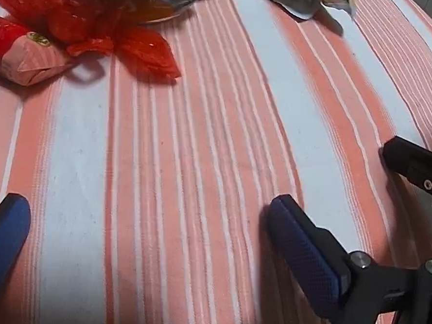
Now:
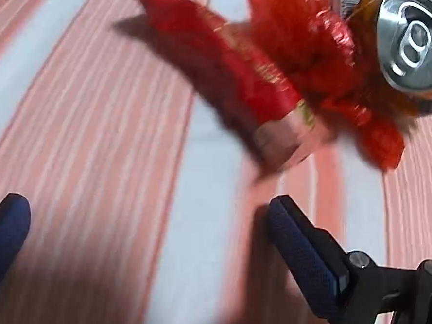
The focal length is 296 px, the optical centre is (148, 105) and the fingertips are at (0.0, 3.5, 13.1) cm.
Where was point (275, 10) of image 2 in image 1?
out of view
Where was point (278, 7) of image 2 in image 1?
out of view
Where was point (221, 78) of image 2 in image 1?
out of view
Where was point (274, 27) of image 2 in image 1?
[9, 0]
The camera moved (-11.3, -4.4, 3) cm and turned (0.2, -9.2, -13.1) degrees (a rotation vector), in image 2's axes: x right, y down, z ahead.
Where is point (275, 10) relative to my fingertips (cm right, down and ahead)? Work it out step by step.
Same point in image 1: out of view, so can't triangulate
Depth by eye ≈ 13.9 cm
Right of the camera ≈ 6.6 cm
Down from the camera ≈ -5.0 cm
Offset = (right, down, depth) − fingertips = (6.6, -5.0, 13.9) − (0.0, 3.5, 13.1) = (6.6, -8.5, 0.8) cm
Is that point where the fingertips would close? no
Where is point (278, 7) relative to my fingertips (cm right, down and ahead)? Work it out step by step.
Same point in image 1: out of view, so can't triangulate
Depth by eye ≈ 13.8 cm
Right of the camera ≈ 6.8 cm
Down from the camera ≈ -5.2 cm
Offset = (right, down, depth) − fingertips = (6.8, -5.2, 13.8) − (0.0, 3.5, 13.1) = (6.8, -8.7, 0.7) cm
Is that point where the fingertips would close? no
